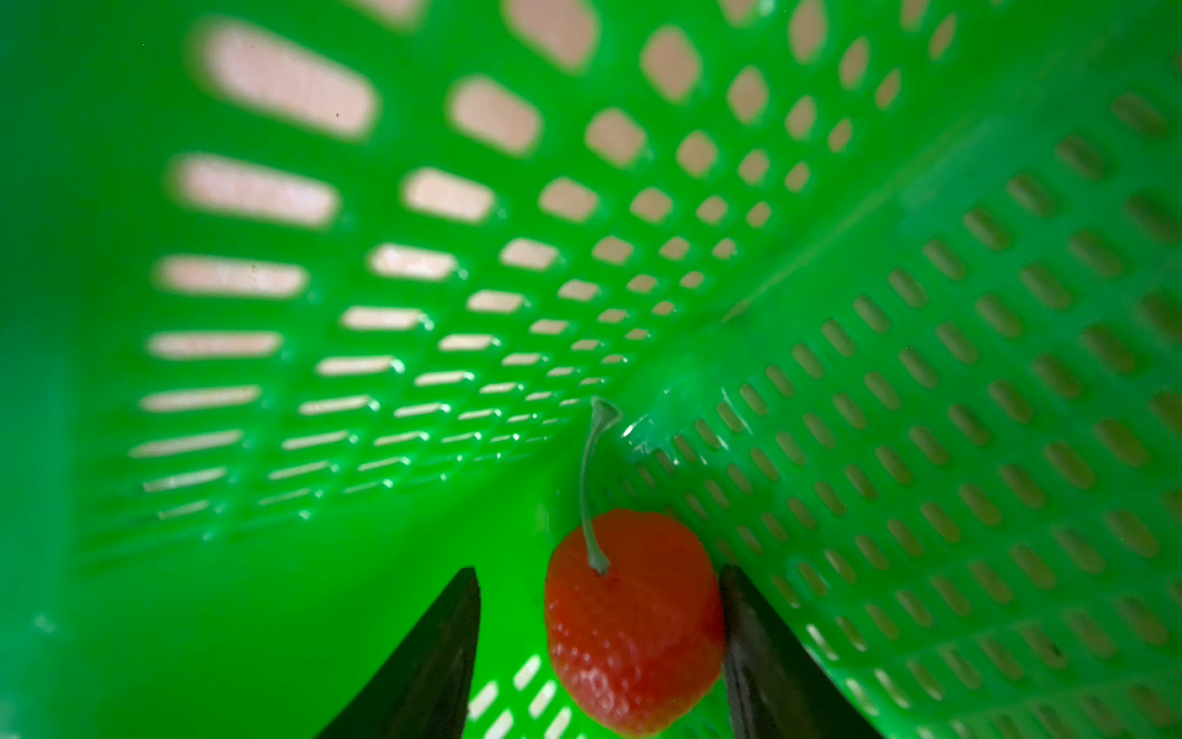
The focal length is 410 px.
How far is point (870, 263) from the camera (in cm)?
7.8
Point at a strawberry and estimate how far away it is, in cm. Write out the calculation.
Location: (634, 622)
Endpoints: (547, 634), (722, 610)
Apparent size = √((722 - 547)² + (634 - 610)²) = 177 px
Real size ≈ 3.9 cm
Depth = focal length · real size / apparent size = 410 · 3.9 / 177 = 9.0 cm
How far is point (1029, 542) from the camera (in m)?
0.07
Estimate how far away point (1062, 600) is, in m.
0.07
